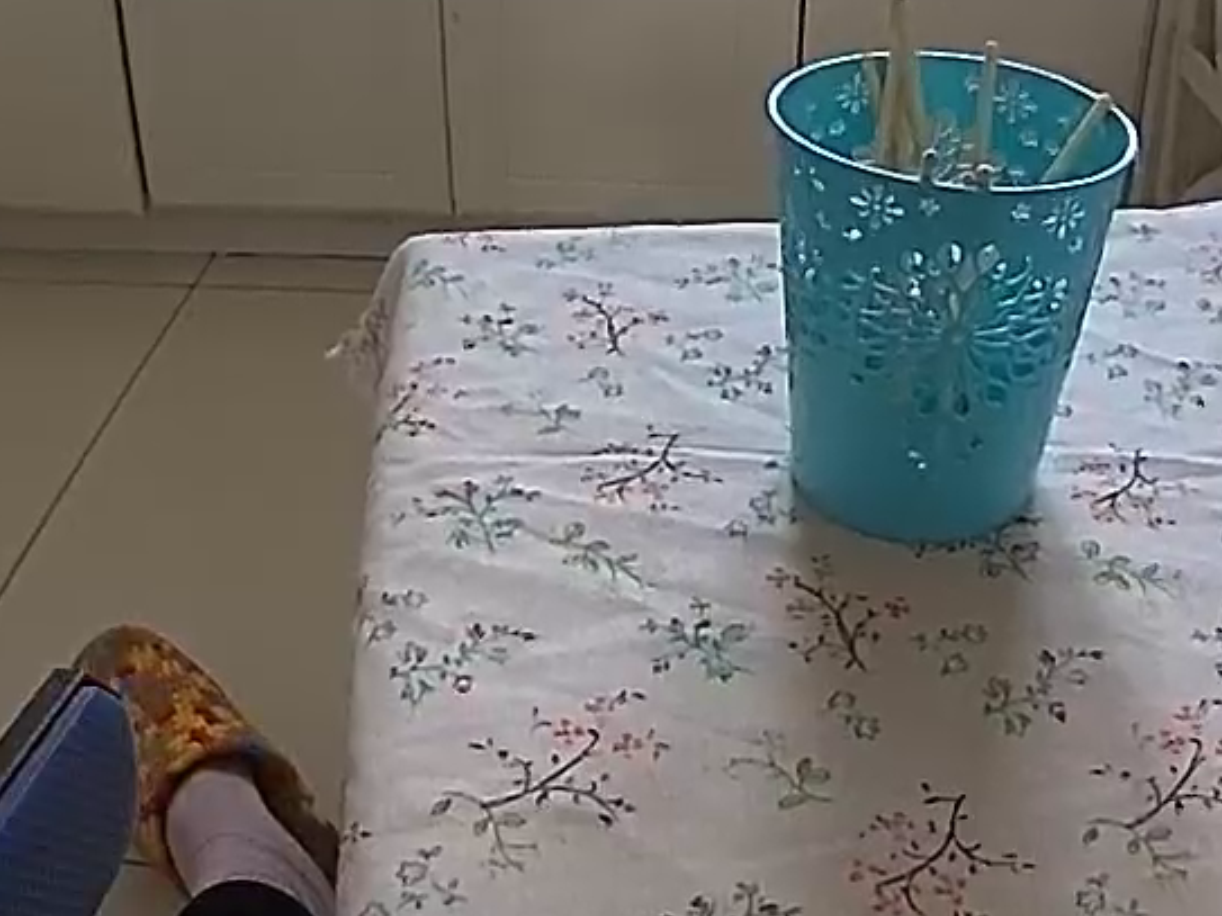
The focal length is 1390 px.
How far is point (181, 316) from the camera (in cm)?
145.8
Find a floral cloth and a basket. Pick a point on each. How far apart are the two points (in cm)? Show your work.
Floral cloth: at (788, 878), depth ≈ 38.5 cm
Basket: at (926, 300), depth ≈ 46.8 cm
Gap across the image ≈ 17.9 cm
Depth gap = 46.8 − 38.5 = 8.3 cm
Straight-line distance = √(gap across the image² + depth gap²) = √(17.9² + 8.3²) = 19.7 cm
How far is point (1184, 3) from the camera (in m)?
1.31
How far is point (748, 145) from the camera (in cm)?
147.1
